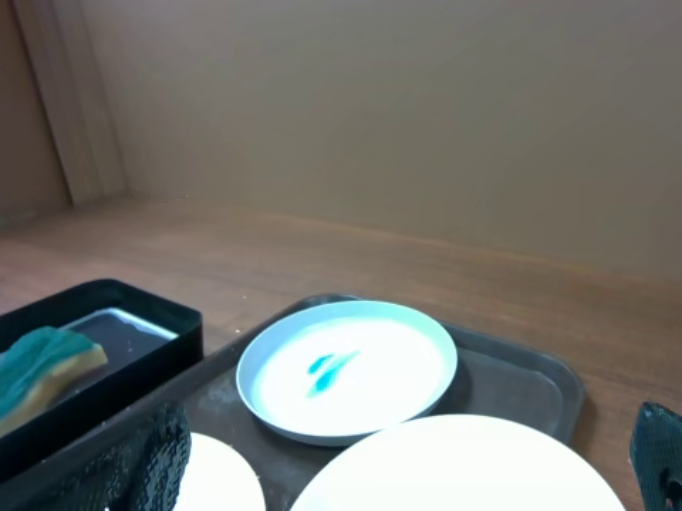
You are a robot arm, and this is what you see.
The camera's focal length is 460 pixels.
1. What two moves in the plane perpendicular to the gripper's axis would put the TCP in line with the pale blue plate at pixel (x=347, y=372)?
It's 5.8 cm to the left and 19.3 cm down in the gripper's frame.
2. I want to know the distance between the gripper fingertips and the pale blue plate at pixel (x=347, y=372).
It measures 32.5 cm.
